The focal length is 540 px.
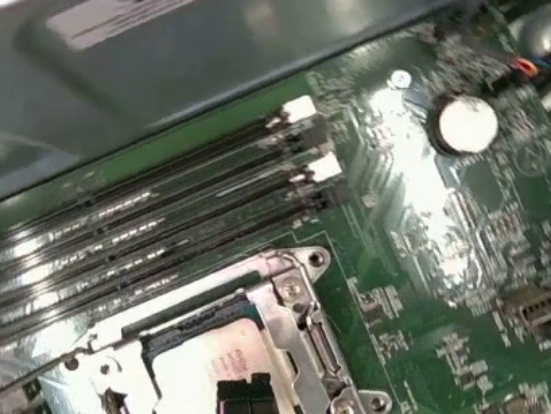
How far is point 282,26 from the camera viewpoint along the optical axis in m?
0.127

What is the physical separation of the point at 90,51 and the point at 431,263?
14.7cm

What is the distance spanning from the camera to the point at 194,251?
186mm

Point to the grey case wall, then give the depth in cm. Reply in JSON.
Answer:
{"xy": [191, 39], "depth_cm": 10.6}

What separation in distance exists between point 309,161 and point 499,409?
11.3 centimetres

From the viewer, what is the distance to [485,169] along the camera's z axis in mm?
198

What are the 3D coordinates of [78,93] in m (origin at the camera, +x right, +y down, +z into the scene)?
(-0.041, -0.024, 0.107)

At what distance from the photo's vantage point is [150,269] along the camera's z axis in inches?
7.26

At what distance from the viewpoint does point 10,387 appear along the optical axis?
0.178m

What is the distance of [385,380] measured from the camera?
196 millimetres

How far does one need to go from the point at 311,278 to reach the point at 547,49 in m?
0.127

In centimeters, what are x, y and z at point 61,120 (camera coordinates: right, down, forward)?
(-5.1, -2.1, 12.2)

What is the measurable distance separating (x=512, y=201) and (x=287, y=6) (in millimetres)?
126

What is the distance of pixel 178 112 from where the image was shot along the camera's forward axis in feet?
0.583

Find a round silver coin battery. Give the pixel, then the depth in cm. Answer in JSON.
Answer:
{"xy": [465, 122], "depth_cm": 19.1}

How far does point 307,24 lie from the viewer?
13.7 cm
